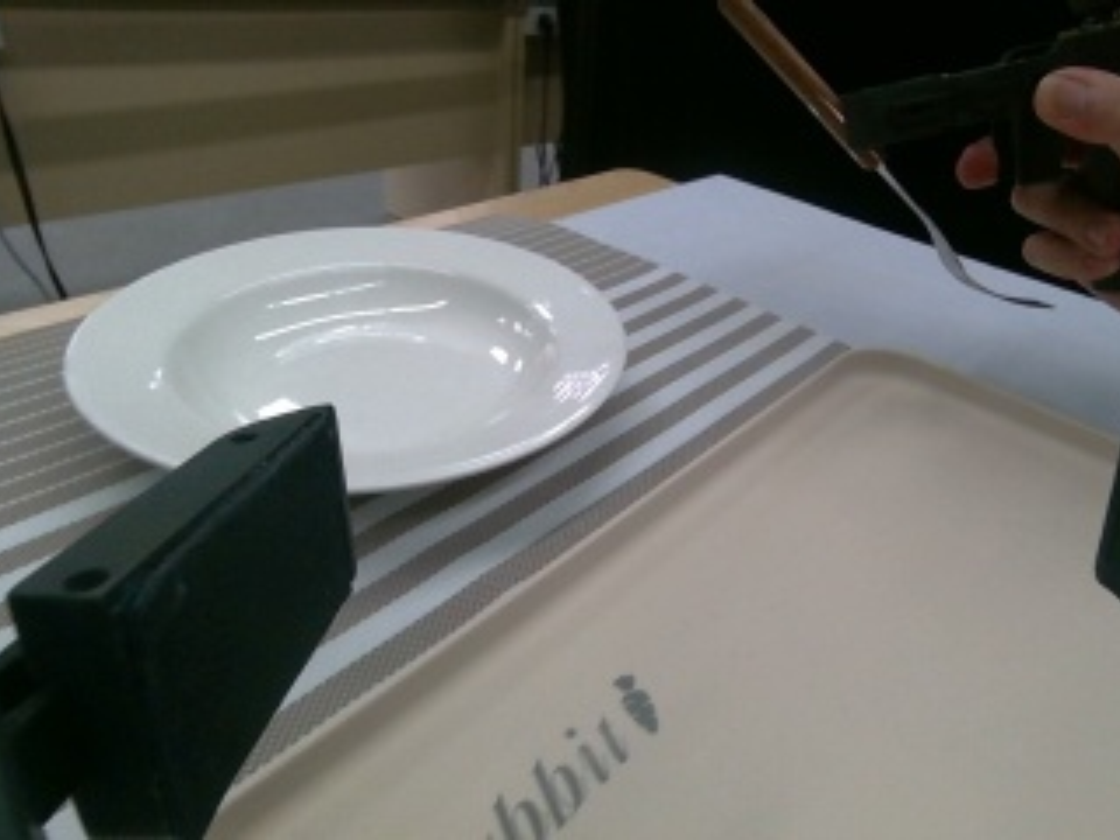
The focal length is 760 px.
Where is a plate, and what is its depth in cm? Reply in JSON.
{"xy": [425, 327], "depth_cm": 37.3}
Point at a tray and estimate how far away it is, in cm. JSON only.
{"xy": [827, 656], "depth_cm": 24.0}
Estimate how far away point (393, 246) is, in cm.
39.0
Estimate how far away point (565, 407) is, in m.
0.285
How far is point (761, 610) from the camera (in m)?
0.252
